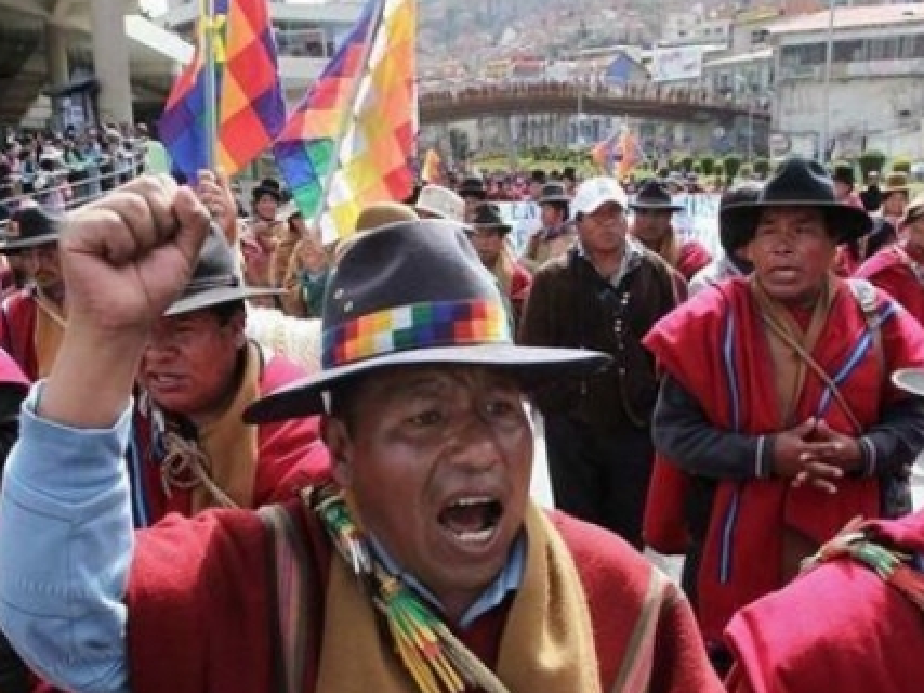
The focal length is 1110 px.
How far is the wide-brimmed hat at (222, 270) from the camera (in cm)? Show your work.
Endpoints: (214, 225), (165, 316)
Actual size ≈ 25.7 cm
Size in the image = √((214 − 165)² + (316 − 225)²) = 103 px
Depth = focal length × actual size ÷ size in the image = 1110 × 25.7 ÷ 103 = 277.0 cm
